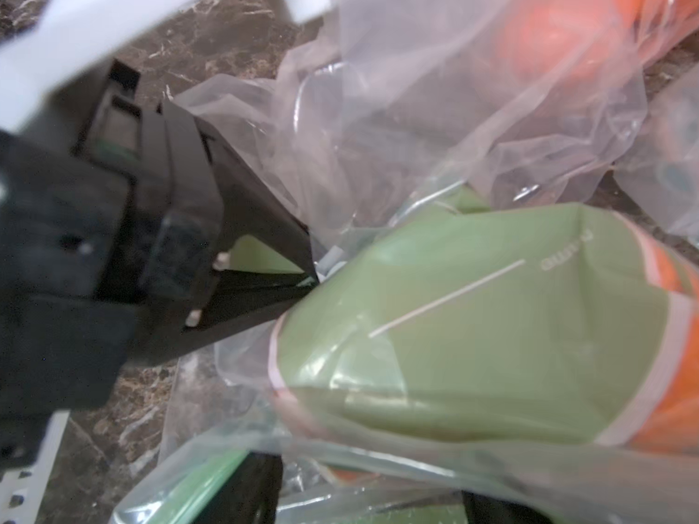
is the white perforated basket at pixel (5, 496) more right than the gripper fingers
Nope.
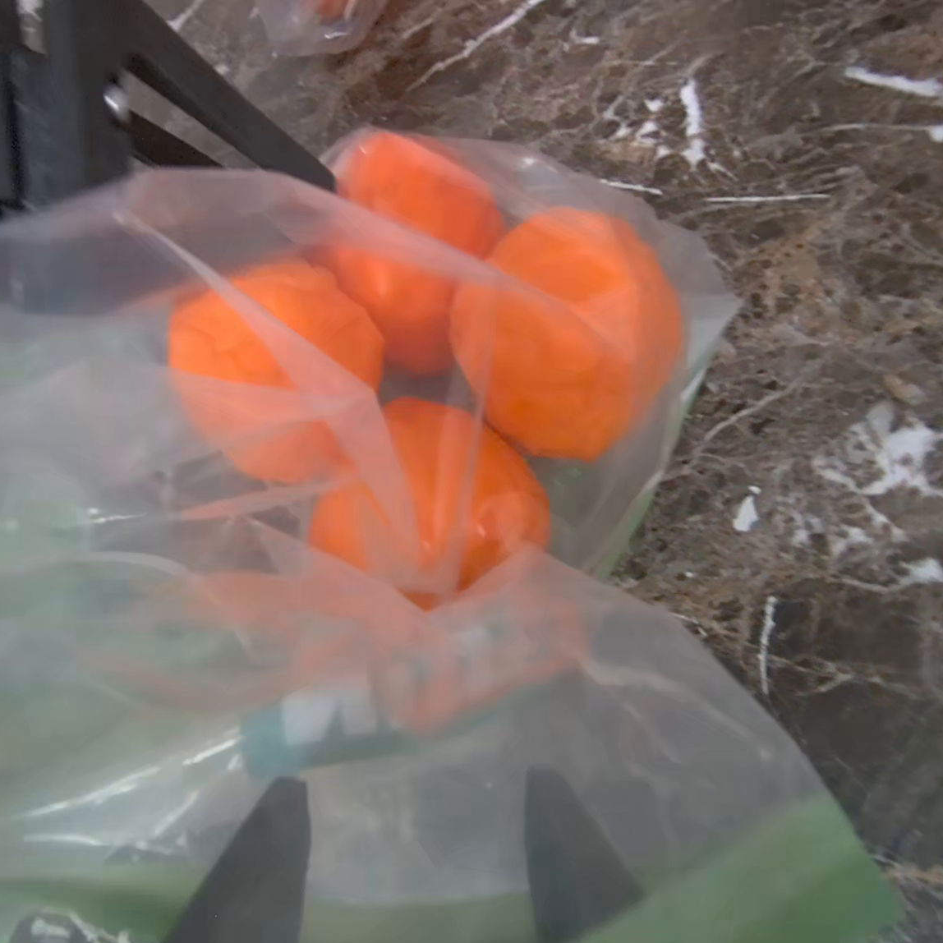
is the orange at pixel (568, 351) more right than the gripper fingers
Yep.
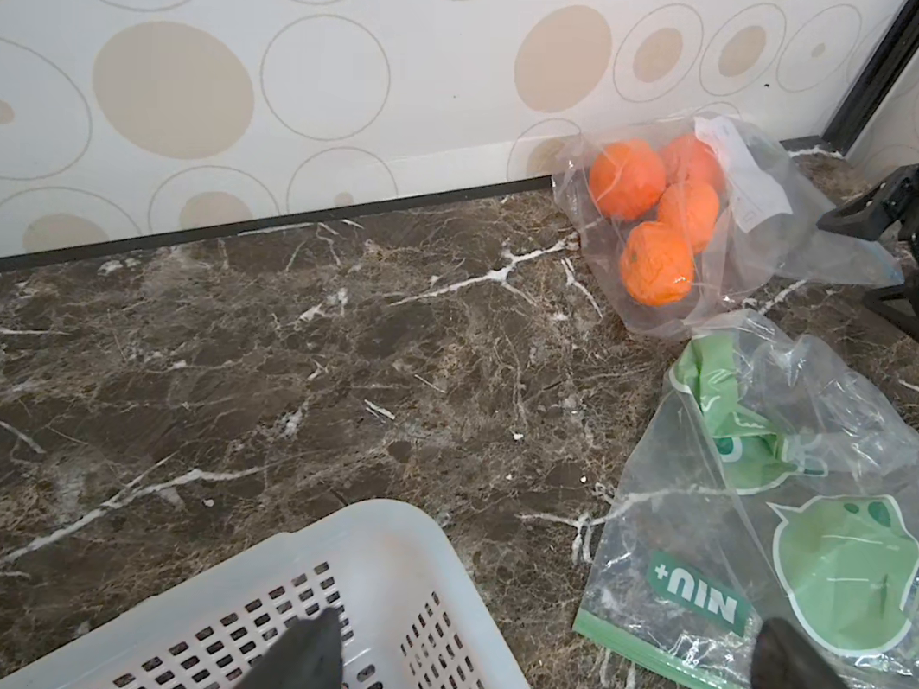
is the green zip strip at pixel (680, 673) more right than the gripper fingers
Yep.
